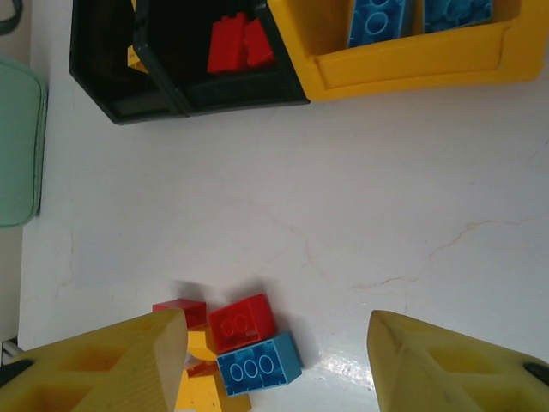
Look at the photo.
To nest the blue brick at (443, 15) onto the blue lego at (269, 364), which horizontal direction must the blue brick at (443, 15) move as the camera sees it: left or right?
Left.

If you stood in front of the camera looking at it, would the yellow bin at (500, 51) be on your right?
No.

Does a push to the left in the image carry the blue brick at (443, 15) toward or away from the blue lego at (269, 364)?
Toward.

